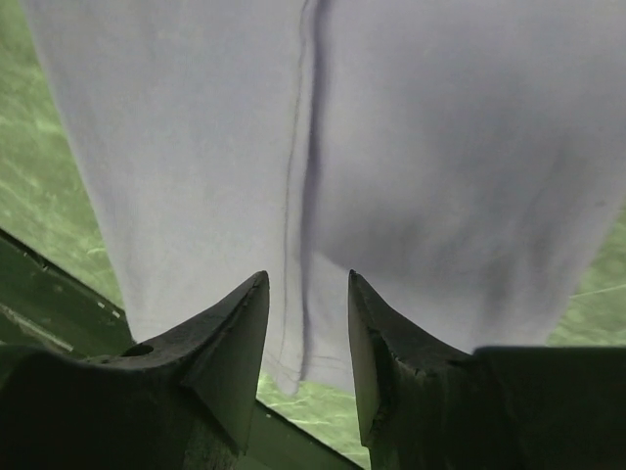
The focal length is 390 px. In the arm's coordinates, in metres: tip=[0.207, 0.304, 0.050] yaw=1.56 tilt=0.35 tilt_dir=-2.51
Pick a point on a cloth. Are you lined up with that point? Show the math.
Cloth: pixel (431, 147)
Going straight down, the gripper lands at: (326, 230)
Gap right in the picture ≈ 0.041 m
Gap up in the picture ≈ 0.044 m
Picture right, in the arm's axes = (cos(yaw), sin(yaw)) = (cos(1.56), sin(1.56)) = (0.011, 1.000)
Picture up, in the arm's axes = (-sin(yaw), cos(yaw)) = (-1.000, 0.011)
Move = gap right * picture right + gap up * picture up = 0.041 * (0.011, 1.000) + 0.044 * (-1.000, 0.011) = (-0.044, 0.041) m
Target = tip + move = (0.207, 0.304) + (-0.044, 0.041) = (0.163, 0.345) m
Length of the move = sqrt((-0.044)^2 + 0.041^2) = 0.060 m
Lined up (within 0.02 m)? 0.060 >= 0.02, so no
